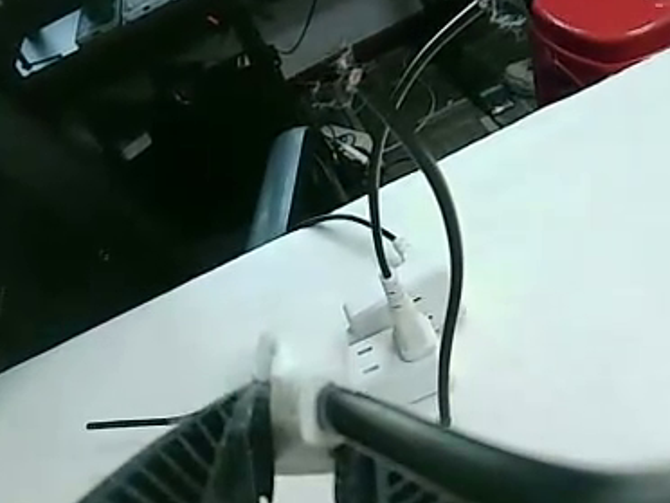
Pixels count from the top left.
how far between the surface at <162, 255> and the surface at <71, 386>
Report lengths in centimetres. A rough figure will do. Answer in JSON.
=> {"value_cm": 13}
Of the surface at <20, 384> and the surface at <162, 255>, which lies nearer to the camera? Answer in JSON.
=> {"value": "surface at <20, 384>"}
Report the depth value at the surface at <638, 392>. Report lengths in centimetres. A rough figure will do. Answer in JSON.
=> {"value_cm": 30}
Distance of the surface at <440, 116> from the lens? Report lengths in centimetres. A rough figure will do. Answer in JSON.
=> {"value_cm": 153}
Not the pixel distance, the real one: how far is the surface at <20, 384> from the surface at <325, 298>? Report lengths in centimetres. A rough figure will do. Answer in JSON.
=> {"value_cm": 19}
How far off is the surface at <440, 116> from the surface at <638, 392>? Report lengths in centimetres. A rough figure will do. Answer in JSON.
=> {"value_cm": 128}
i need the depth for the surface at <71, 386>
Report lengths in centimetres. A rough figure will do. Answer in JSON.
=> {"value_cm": 45}
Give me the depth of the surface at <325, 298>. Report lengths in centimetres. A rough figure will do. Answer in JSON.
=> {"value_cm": 41}
